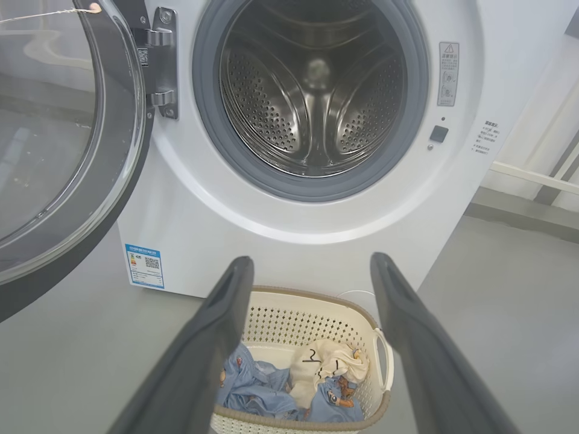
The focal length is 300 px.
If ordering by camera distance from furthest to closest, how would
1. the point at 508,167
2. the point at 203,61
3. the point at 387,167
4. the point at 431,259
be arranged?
the point at 508,167
the point at 431,259
the point at 387,167
the point at 203,61

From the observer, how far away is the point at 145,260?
56.9 cm

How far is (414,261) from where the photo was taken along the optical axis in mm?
517

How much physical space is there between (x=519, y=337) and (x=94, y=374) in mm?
899

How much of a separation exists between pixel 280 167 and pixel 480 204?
105.4 cm

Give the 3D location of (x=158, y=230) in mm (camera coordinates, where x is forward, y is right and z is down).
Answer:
(529, -220, 23)

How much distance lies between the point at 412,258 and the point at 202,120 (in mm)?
407

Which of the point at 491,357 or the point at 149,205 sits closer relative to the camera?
the point at 149,205

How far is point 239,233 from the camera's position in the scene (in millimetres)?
517

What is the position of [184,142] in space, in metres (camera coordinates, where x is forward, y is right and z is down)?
(0.452, -0.152, -0.109)

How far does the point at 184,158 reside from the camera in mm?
465

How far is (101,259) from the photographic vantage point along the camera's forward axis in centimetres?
68.3

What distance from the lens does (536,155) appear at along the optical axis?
111.6cm

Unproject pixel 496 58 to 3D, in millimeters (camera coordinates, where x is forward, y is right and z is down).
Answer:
(337, 256, -197)

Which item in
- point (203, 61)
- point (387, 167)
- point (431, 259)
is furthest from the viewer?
point (431, 259)

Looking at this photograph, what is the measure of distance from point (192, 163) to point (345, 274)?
0.324m

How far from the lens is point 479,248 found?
1.005 meters

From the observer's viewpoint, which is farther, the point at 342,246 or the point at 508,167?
the point at 508,167

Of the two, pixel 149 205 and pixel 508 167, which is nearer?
pixel 149 205

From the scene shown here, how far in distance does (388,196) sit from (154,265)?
435mm

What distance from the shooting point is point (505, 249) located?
1.022 meters

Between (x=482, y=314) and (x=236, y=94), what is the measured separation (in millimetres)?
781

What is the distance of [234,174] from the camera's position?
0.476 metres
